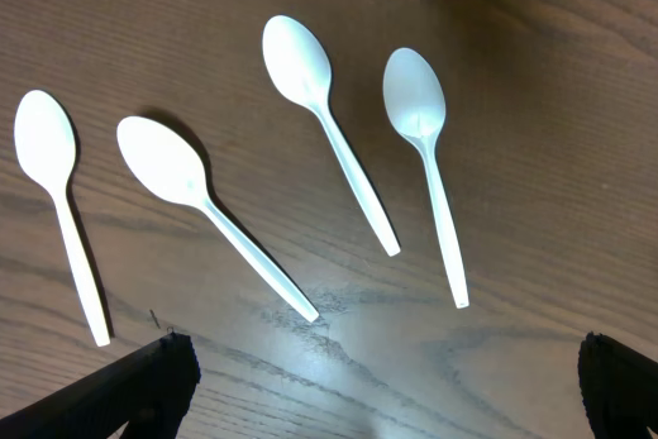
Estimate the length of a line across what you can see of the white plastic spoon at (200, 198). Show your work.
Real span ≈ 17.5 cm
Endpoints: (122, 120), (317, 315)
Apparent span = √((317 - 122)² + (315 - 120)²) = 276 px
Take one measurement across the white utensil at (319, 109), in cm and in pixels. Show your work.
Real span ≈ 16.8 cm
Endpoints: (273, 17), (392, 254)
Apparent span = √((392 - 273)² + (254 - 17)²) = 265 px
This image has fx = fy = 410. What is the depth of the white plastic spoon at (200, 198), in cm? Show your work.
Distance from the camera = focal length × real span / apparent span = 410 × 17.5 / 276 = 26.0 cm
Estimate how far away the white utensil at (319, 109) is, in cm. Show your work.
Distance from the camera = focal length × real span / apparent span = 410 × 16.8 / 265 = 26.0 cm
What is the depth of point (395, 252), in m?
0.264
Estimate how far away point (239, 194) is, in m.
0.263
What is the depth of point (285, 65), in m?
0.256
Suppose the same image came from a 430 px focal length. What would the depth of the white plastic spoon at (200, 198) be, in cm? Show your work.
Distance from the camera = focal length × real span / apparent span = 430 × 17.5 / 276 = 27.3 cm
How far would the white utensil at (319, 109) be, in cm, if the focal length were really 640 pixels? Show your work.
Distance from the camera = focal length × real span / apparent span = 640 × 16.8 / 265 = 40.6 cm
